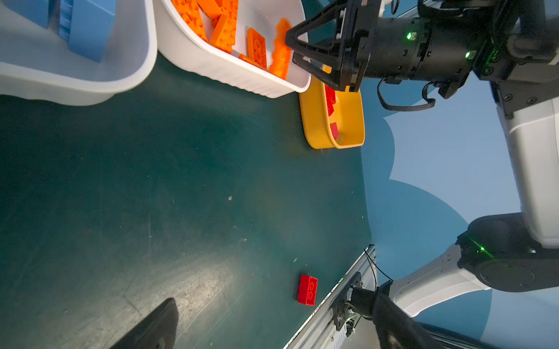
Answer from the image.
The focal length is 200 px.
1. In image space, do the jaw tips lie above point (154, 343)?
yes
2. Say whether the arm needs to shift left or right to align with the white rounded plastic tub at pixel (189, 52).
left
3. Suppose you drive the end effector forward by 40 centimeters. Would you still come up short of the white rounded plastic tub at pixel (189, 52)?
no
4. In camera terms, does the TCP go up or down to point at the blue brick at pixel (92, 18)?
up
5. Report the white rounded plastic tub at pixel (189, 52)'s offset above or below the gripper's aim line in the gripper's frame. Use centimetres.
up: 11.1 centimeters
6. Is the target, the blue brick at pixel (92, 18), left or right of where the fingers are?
left
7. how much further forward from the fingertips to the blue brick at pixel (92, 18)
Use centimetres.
approximately 9.7 centimeters
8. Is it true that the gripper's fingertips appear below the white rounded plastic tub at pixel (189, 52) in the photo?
yes
